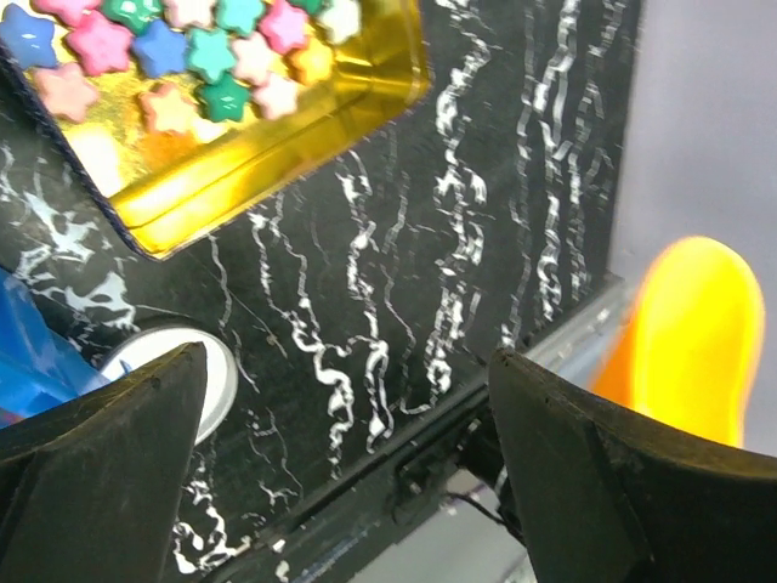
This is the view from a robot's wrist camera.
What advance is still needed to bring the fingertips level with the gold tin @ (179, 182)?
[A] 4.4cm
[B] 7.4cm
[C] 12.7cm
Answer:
C
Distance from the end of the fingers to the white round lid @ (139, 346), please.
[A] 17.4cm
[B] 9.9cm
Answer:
A
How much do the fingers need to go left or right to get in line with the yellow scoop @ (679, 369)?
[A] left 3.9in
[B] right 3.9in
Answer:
B
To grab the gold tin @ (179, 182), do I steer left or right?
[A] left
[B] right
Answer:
A
